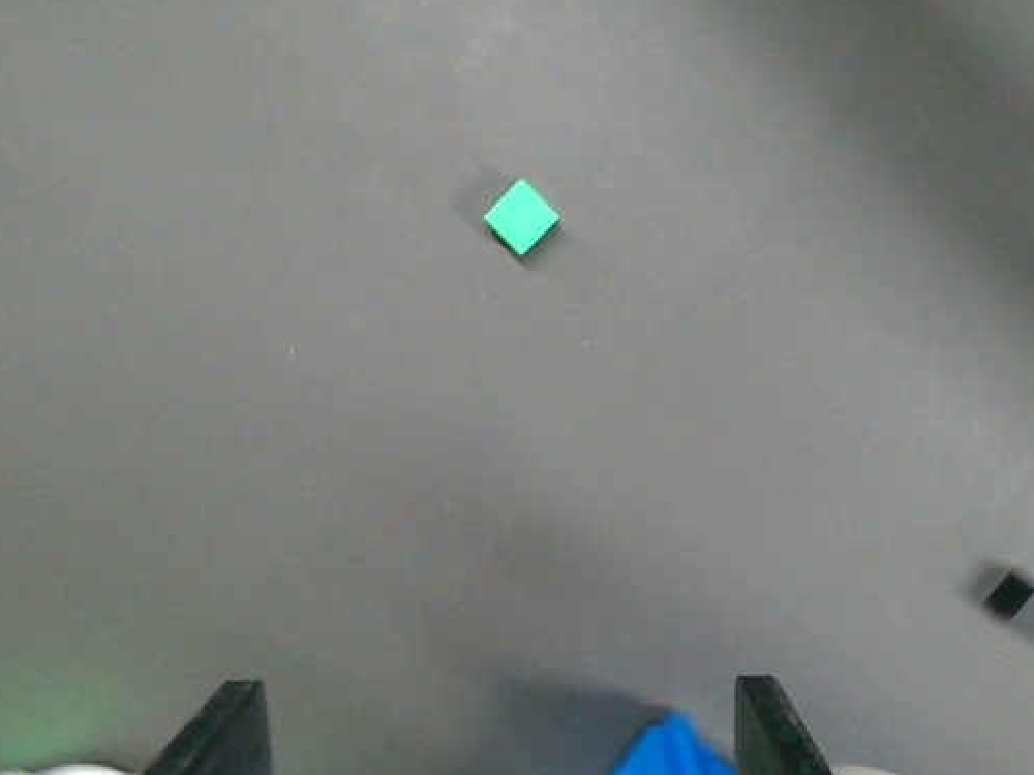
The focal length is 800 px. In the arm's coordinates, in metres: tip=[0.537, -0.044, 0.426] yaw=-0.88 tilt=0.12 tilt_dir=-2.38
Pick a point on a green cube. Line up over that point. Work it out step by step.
Green cube: pixel (522, 213)
Spot straight below the gripper: (535, 393)
Error right in the picture ≈ -0.007 m
Error up in the picture ≈ 0.126 m
Picture right, in the arm's axes = (cos(yaw), sin(yaw)) = (cos(-0.88), sin(-0.88)) = (0.637, -0.771)
Picture up, in the arm's axes = (-sin(yaw), cos(yaw)) = (0.771, 0.637)
Move = error right × picture right + error up × picture up = -0.007 × (0.637, -0.771) + 0.126 × (0.771, 0.637) = (0.093, 0.086) m
Goal = tip + move = (0.537, -0.044) + (0.093, 0.086) = (0.630, 0.042) m
Distance to move = √(0.093² + 0.086²) = 0.127 m
Lined up before moving (within 0.02 m)? 0.127 ≥ 0.02, so no
